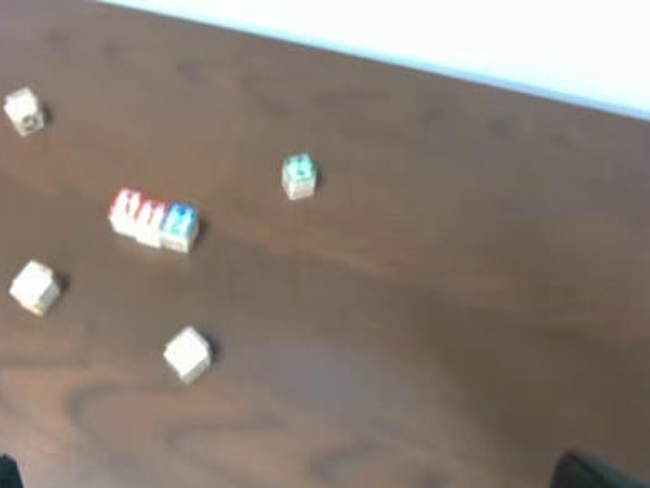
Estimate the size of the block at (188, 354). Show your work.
Physical span ≈ 4.0 cm
Endpoints: (172, 369), (204, 340)
Apparent span = √((204 − 172)² + (369 − 340)²) = 43 px
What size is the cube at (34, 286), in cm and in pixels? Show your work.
Physical span ≈ 4.3 cm
Endpoints: (19, 273), (54, 302)
Apparent span = √((54 − 19)² + (302 − 273)²) = 45 px
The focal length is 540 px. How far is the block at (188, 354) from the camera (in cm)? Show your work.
Depth = focal length × physical span ÷ apparent span = 540 × 4.0 ÷ 43 = 50.2 cm
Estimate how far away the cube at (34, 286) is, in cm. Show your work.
Depth = focal length × physical span ÷ apparent span = 540 × 4.3 ÷ 45 = 51.6 cm
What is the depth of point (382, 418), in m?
0.506
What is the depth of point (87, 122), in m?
0.679
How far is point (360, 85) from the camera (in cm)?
72.4
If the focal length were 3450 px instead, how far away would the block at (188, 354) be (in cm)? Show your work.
Depth = focal length × physical span ÷ apparent span = 3450 × 4.0 ÷ 43 = 320.9 cm
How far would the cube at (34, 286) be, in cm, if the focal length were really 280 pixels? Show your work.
Depth = focal length × physical span ÷ apparent span = 280 × 4.3 ÷ 45 = 26.8 cm
